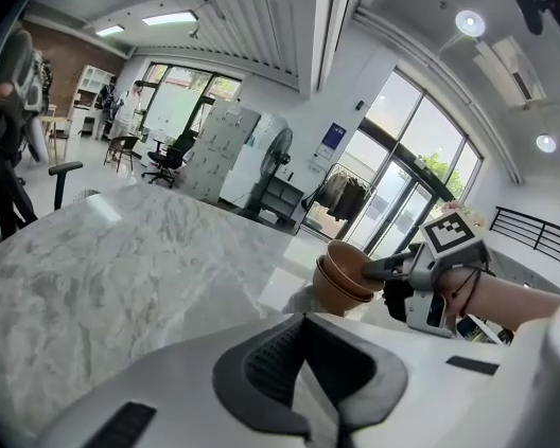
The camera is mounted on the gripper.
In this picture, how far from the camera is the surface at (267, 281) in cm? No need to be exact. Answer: 24
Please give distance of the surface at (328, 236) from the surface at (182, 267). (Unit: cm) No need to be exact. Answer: 358
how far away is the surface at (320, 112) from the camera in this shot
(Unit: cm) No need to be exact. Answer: 264
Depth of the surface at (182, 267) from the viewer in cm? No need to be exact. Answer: 18
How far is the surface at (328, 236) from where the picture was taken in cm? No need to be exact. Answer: 354
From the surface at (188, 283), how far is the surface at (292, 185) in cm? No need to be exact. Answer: 285
